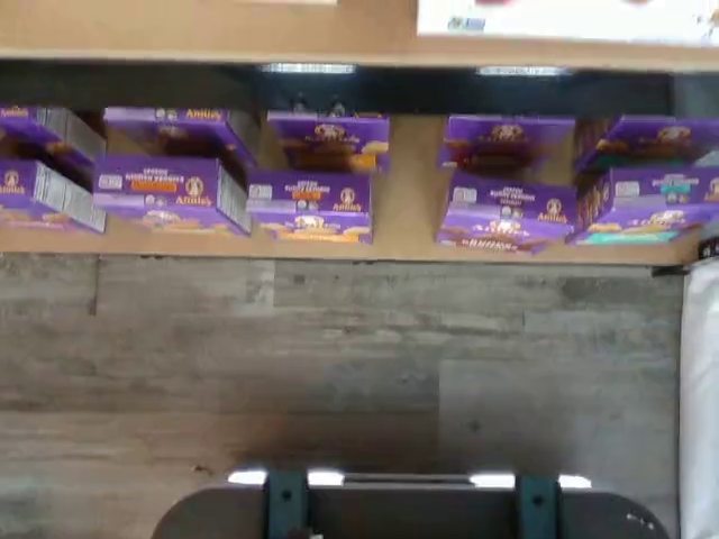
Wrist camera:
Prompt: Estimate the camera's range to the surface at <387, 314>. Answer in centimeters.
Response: That's 100.3 cm.

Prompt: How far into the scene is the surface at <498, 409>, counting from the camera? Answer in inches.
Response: I'd say 38.8 in.

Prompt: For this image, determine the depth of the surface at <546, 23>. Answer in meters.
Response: About 0.276 m.

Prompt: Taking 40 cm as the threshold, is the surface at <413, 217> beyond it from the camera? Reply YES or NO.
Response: YES

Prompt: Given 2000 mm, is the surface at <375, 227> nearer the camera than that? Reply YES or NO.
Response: YES

